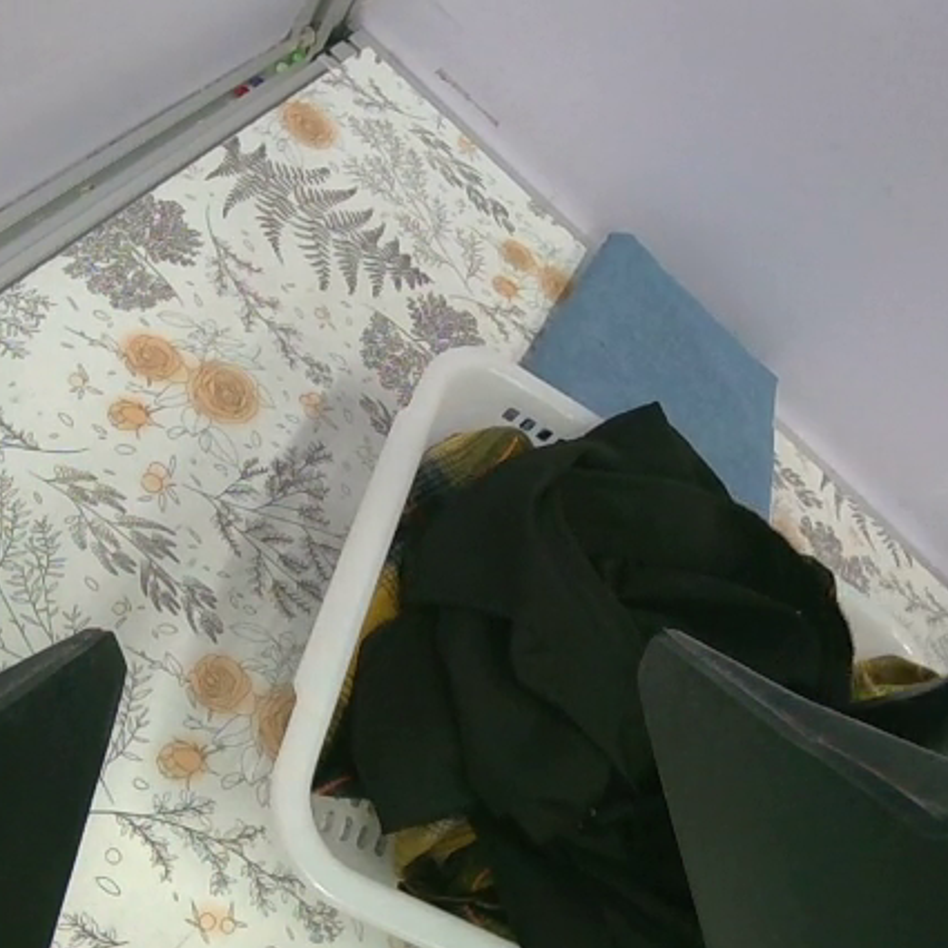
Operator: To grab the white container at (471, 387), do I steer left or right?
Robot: right
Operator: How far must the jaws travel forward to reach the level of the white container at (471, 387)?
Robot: roughly 9.4 inches
